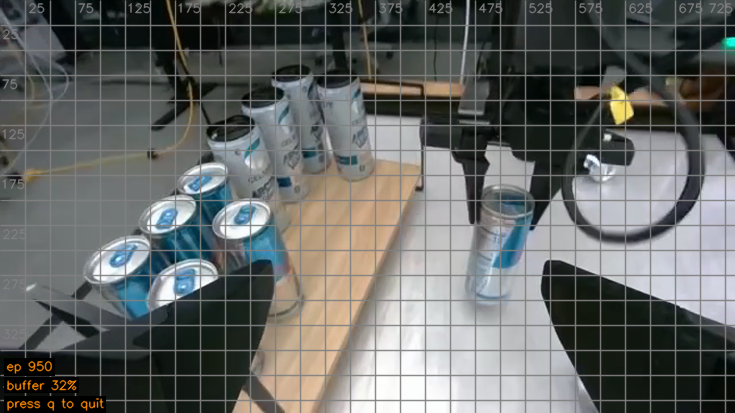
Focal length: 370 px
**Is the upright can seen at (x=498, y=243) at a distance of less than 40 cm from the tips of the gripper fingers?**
Yes.

